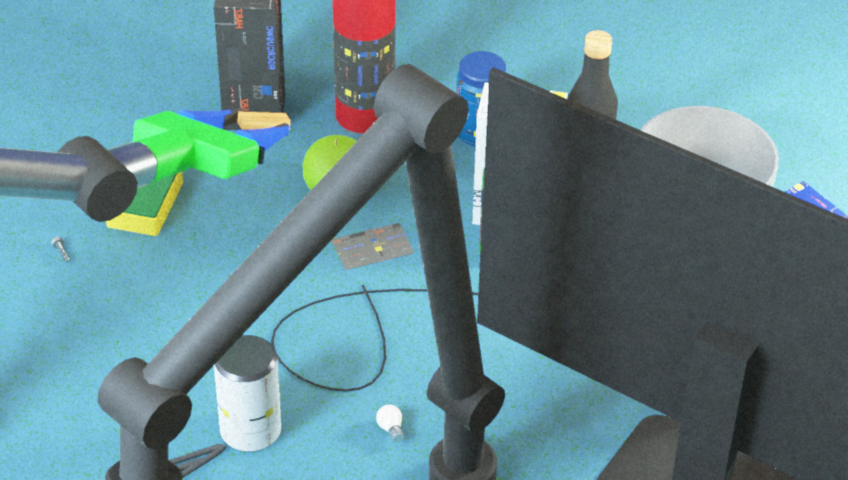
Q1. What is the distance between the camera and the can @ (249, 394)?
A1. about 2.08 metres

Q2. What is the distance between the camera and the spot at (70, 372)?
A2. about 2.22 metres

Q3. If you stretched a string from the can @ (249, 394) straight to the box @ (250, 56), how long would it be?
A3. about 0.52 metres

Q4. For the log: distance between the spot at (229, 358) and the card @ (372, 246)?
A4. about 0.34 metres

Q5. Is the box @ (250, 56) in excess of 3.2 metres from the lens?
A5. nope

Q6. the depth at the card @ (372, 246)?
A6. about 2.37 metres

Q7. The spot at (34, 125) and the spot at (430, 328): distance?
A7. about 0.60 metres

